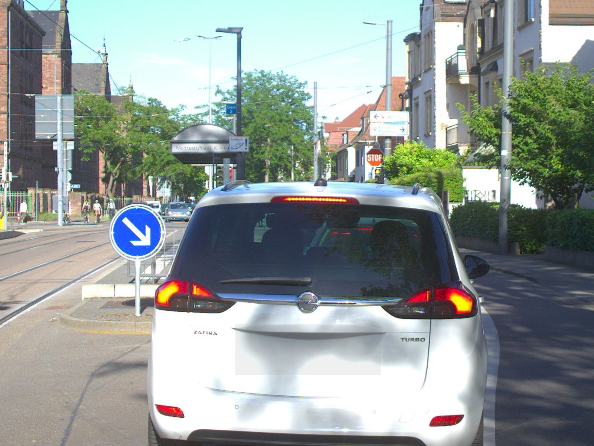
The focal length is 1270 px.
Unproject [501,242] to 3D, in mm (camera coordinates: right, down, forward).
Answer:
(6005, 569, 37339)

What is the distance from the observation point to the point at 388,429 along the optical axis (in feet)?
20.1

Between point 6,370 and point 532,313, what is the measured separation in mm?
8829

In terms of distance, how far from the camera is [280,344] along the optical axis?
251 inches

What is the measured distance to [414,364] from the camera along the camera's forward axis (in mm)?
6262

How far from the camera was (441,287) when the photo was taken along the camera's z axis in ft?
20.7

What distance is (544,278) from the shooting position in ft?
83.4

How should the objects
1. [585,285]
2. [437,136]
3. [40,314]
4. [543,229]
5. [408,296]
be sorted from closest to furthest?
[408,296]
[40,314]
[585,285]
[543,229]
[437,136]

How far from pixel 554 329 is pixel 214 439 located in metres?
10.3

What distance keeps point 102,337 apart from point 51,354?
5.90ft

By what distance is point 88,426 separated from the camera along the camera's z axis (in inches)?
338

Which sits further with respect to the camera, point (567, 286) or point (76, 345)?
point (567, 286)

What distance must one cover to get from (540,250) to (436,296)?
28550mm

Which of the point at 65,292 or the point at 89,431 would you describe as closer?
the point at 89,431

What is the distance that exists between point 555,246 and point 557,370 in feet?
63.5

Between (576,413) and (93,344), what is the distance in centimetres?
567

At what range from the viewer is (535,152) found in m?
34.8

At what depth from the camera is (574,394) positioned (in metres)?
10.6

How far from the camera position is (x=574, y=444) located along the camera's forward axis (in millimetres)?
8442

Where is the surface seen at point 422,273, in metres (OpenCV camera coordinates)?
(0.62, 0.25, 6.31)

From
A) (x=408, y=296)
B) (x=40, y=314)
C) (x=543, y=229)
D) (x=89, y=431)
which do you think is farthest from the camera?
(x=543, y=229)

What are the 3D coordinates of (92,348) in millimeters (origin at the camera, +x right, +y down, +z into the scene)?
(-2100, 1281, 13080)

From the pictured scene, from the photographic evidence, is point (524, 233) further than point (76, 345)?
Yes
